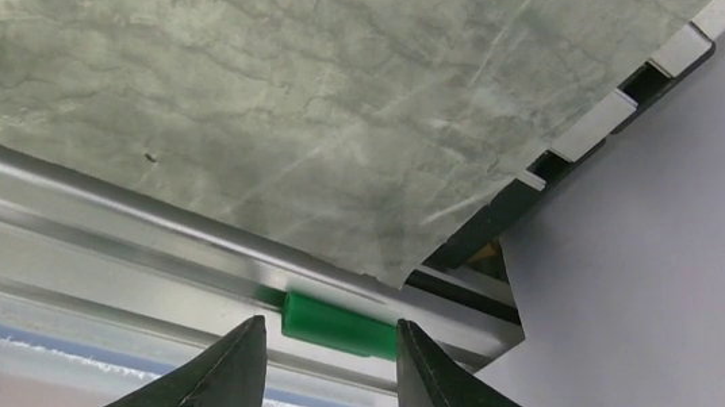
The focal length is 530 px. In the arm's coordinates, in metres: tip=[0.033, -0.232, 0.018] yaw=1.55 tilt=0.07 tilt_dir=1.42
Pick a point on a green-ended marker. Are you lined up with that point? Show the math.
Green-ended marker: at (313, 321)
Where the gripper would land: (326, 312)
Error right in the image ~ -0.004 m
Error up in the image ~ -0.001 m
Image right, in the arm's axes = (cos(yaw), sin(yaw)) = (cos(1.55), sin(1.55)) = (0.021, 1.000)
Image up, in the arm's axes = (-sin(yaw), cos(yaw)) = (-1.000, 0.021)
Move = error right * image right + error up * image up = -0.004 * (0.021, 1.000) + (-0.001) * (-1.000, 0.021) = (0.001, -0.004) m
New position = tip + move = (0.033, -0.232) + (0.001, -0.004) = (0.034, -0.236) m
Length of the move = sqrt(0.001**2 + (-0.004)**2) = 0.004 m
Lined up (within 0.02 m)? 0.004 < 0.02, so yes
